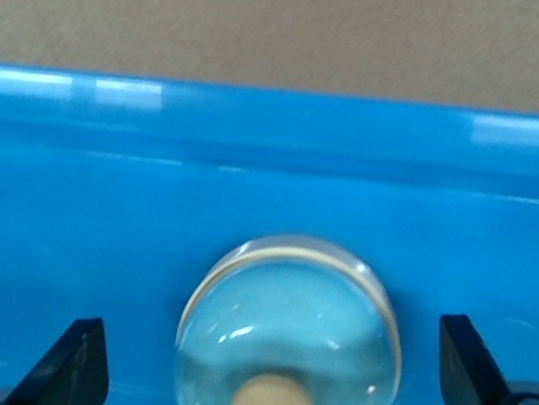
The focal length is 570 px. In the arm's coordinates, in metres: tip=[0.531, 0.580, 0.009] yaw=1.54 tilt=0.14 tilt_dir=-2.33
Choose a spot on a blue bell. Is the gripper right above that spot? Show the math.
Blue bell: pixel (289, 367)
Spot straight below the gripper: (272, 326)
Gap right in the picture ~ 0.009 m
Gap up in the picture ~ 0.000 m
Picture right, in the arm's axes = (cos(yaw), sin(yaw)) = (cos(1.54), sin(1.54)) = (0.031, 1.000)
Picture up, in the arm's axes = (-sin(yaw), cos(yaw)) = (-1.000, 0.031)
Move = gap right * picture right + gap up * picture up = 0.009 * (0.031, 1.000) + 0.000 * (-1.000, 0.031) = (0.000, 0.009) m
Target = tip + move = (0.531, 0.580) + (0.000, 0.009) = (0.531, 0.589) m
Length of the move = sqrt(0.000**2 + 0.009**2) = 0.009 m
Lined up (within 0.02 m)? 0.009 < 0.02, so yes
